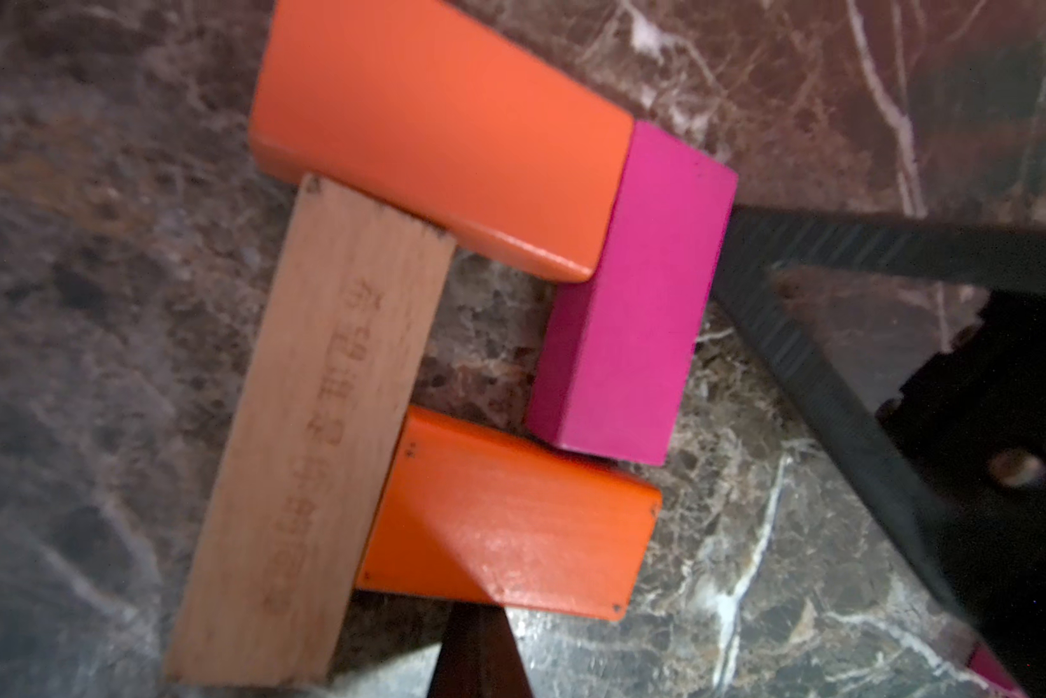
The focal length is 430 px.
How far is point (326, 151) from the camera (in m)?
0.062
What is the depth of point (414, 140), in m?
0.067
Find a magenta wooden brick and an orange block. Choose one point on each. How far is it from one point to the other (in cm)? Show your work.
Magenta wooden brick: at (624, 320), depth ≈ 8.4 cm
Orange block: at (399, 102), depth ≈ 6.5 cm
Offset in the image plane ≈ 5.0 cm
Depth offset = 8.4 - 6.5 = 1.9 cm
Straight-line distance = √(offset in the image plane² + depth offset²) = √(5.0² + 1.9²) = 5.3 cm
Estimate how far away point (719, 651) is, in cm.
13.1
